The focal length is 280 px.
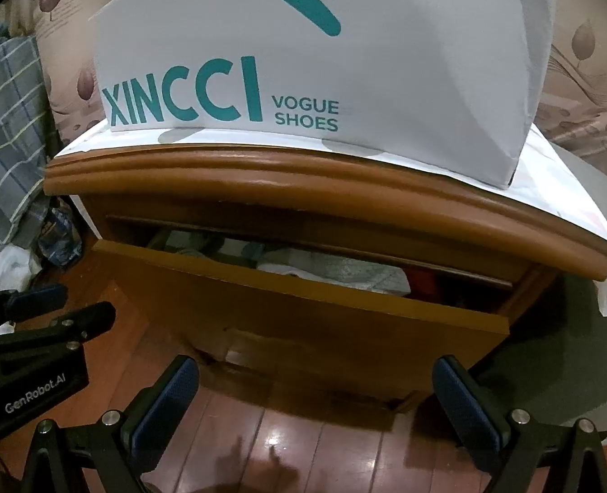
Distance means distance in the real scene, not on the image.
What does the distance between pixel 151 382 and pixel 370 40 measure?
2.213 feet

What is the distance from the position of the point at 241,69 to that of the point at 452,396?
6.78 inches

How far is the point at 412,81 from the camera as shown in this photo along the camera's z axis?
9.4cm

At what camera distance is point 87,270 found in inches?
29.01

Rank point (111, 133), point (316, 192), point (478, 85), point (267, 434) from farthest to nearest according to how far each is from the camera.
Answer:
1. point (267, 434)
2. point (111, 133)
3. point (316, 192)
4. point (478, 85)

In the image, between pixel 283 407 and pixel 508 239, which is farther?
pixel 283 407

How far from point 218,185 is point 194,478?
0.551 m

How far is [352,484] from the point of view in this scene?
37.1 cm

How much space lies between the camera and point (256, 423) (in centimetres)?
45.9

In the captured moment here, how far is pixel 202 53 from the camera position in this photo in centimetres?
11.9

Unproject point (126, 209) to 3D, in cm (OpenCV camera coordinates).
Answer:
(-16.8, -4.0, 22.6)

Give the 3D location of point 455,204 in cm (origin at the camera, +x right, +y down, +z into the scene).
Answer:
(7.0, -2.1, 11.4)

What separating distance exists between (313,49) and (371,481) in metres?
0.602

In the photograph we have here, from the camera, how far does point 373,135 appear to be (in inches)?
4.75

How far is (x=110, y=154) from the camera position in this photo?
0.510ft

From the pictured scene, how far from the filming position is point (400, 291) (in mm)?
230

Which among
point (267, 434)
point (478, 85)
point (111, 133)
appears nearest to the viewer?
point (478, 85)

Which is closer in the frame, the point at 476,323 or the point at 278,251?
the point at 476,323

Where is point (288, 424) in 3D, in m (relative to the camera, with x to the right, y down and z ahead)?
(-0.032, 0.342, 0.460)

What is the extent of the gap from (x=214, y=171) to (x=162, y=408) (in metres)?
0.114

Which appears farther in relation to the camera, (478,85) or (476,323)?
(476,323)

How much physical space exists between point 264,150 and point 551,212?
14.8 cm

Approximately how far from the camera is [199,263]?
0.209m
